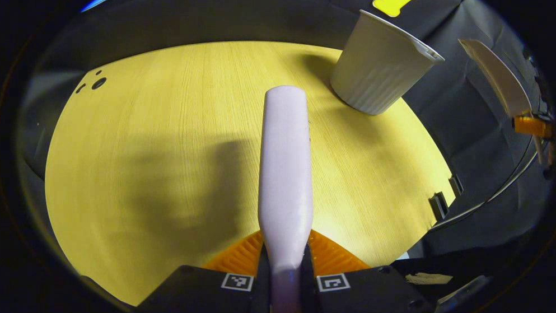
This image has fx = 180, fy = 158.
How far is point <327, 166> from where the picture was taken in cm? 26.1 centimetres
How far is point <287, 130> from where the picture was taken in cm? 12.4 centimetres
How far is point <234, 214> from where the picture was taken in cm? 20.4 centimetres
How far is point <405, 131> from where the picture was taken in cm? 35.8 centimetres
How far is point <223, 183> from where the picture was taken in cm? 21.8 centimetres
